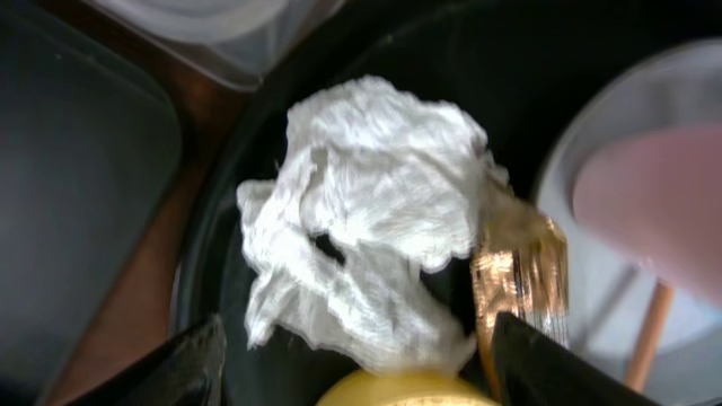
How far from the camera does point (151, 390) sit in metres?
0.064

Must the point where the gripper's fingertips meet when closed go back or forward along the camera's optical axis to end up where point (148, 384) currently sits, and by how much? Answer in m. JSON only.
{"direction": "back", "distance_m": 0.032}

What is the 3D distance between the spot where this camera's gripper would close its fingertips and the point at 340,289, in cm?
5.7

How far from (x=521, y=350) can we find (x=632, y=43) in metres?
0.190

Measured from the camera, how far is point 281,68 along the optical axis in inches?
5.92

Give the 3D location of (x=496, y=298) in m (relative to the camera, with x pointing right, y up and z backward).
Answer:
(0.059, -0.041, -0.158)

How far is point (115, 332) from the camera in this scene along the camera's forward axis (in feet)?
0.559

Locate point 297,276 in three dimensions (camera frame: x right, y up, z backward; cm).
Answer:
(-2.7, -3.1, -15.4)

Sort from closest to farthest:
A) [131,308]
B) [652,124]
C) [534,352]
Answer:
[534,352] → [131,308] → [652,124]

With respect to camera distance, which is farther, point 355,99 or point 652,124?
point 652,124

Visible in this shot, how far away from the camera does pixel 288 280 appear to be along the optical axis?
0.157m

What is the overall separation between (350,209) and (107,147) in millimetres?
109

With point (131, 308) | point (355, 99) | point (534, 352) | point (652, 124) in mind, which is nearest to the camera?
point (534, 352)

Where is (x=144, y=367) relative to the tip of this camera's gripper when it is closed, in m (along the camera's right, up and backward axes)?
(-0.039, 0.004, 0.029)

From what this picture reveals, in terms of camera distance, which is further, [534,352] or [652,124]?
[652,124]

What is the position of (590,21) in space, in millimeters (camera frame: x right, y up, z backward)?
(116, 92, -183)

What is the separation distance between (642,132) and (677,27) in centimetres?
5.3

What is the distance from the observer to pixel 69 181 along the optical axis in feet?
0.514

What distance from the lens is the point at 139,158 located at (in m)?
0.159

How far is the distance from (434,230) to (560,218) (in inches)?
3.66

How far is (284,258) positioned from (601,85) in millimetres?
183

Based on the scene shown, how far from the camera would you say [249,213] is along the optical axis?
0.496 ft

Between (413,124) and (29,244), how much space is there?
0.173 meters

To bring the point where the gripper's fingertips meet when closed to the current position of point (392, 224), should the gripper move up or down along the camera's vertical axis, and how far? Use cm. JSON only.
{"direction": "up", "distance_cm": 2.5}

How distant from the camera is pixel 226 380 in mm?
180

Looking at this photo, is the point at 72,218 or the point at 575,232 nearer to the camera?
the point at 72,218

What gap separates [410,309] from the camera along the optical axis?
15.8 cm
